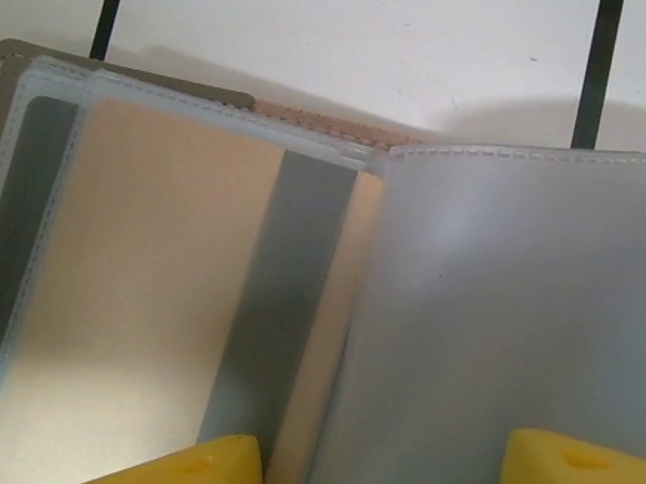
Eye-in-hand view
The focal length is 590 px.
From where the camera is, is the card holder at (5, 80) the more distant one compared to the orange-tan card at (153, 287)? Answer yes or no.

yes

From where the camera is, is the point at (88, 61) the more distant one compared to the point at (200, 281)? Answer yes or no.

yes

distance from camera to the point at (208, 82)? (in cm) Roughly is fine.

12 cm

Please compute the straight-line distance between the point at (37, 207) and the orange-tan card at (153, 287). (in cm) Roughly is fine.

3 cm

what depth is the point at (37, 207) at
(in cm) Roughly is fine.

11 cm

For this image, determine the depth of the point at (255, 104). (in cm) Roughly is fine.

11 cm

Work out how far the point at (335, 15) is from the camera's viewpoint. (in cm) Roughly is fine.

11 cm

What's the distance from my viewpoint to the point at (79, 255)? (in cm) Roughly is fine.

11 cm

